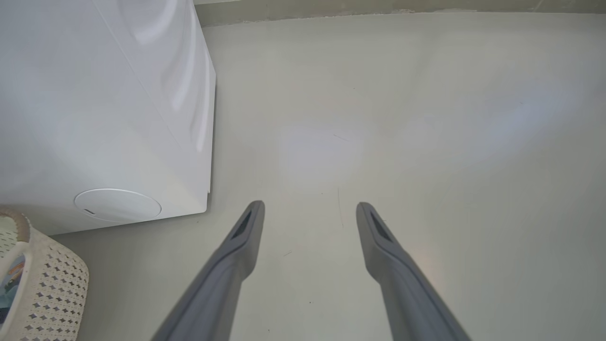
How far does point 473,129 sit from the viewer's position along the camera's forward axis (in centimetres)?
39.0

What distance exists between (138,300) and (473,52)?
0.740m

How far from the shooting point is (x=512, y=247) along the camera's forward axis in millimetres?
293

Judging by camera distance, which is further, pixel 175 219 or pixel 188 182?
pixel 175 219

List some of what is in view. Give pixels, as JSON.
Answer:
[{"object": "washing machine", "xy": [94, 94]}, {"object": "basket", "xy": [57, 284]}]

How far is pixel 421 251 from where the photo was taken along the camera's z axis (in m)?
0.299

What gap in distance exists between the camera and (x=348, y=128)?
404 millimetres

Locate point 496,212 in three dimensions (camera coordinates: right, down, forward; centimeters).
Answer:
(27.2, 6.1, 31.8)

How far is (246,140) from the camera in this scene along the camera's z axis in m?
0.402

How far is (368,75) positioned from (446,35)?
0.237 m

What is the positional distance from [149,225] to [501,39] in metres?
0.796

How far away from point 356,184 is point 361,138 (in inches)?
3.47

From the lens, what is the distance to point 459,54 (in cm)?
48.5

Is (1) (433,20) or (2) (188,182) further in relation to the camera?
(1) (433,20)

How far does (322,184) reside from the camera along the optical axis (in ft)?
1.165

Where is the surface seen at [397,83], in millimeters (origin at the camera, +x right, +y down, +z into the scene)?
(185, -168, 452)

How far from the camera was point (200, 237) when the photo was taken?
323 millimetres

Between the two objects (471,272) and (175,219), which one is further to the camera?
(175,219)
